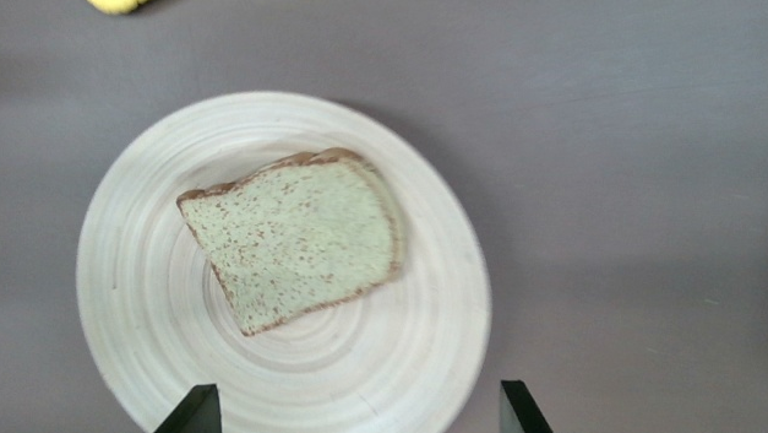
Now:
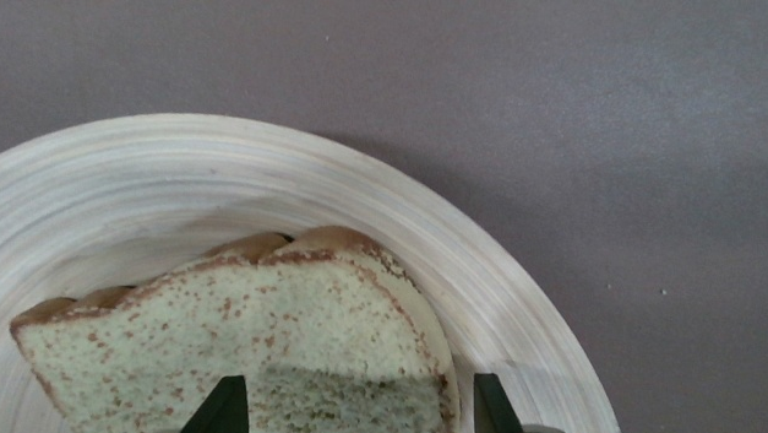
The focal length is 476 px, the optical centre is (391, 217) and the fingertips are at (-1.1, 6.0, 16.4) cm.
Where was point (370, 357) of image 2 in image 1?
[357, 210]
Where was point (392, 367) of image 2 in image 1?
[368, 215]
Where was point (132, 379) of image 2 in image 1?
[238, 227]
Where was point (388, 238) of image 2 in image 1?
[365, 152]
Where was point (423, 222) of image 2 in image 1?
[382, 144]
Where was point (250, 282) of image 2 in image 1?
[298, 174]
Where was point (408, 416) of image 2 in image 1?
[377, 241]
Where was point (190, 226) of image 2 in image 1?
[264, 149]
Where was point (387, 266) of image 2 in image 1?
[364, 166]
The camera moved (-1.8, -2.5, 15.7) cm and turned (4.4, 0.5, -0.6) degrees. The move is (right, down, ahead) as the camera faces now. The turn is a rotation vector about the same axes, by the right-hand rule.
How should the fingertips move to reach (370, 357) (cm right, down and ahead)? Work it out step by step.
In image 1: (357, 210)
Lens distortion: small
Without the rotation = (357, 210) rotated by (-4.4, -0.5, 0.6) degrees = (353, 246)
Parallax in y = 246 − 357 = -111 px
Pixels from centre = 246 − 217 = 29 px
Depth = (focal length × move down − pixels from centre × move ahead) ÷ parallax = (476 × (-2.5) − 29 × 15.7) ÷ (-111) = (-1190 − 455.3) ÷ (-111) = -1645.3 ÷ (-111) = 14.8 cm
Right of the camera = (x − centre x) × depth ÷ focal length = (370 − 391) × 14.8 ÷ 476 = -0.7 cm
Down from the camera = (y − centre y) × depth ÷ focal length = (357 − 217) × 14.8 ÷ 476 = 4.4 cm
Offset = (right, down, depth) − fingertips = (-0.7, 4.4, 14.8) − (-1.1, 6.0, 16.4) = (0.4, -1.6, -1.6) cm
Would closing now pinch that exact spot? maybe
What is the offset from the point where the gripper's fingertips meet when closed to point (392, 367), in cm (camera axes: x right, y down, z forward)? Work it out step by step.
In image 1: (368, 215)
Lens distortion: small
Without the rotation = (368, 215) rotated by (-4.4, -0.5, 0.6) degrees = (364, 251)
Parallax in y = 251 − 367 = -116 px
Pixels from centre = 251 − 217 = 34 px
Depth = (focal length × move down − pixels from centre × move ahead) ÷ parallax = (476 × (-2.5) − 34 × 15.7) ÷ (-116) = (-1190 − 533.8) ÷ (-116) = -1723.8 ÷ (-116) = 14.9 cm
Right of the camera = (x − centre x) × depth ÷ focal length = (392 − 391) × 14.9 ÷ 476 = 0.0 cm
Down from the camera = (y − centre y) × depth ÷ focal length = (367 − 217) × 14.9 ÷ 476 = 4.7 cm
Offset = (right, down, depth) − fingertips = (0.0, 4.7, 14.9) − (-1.1, 6.0, 16.4) = (1.1, -1.3, -1.5) cm
Would closing now pinch that exact spot? maybe
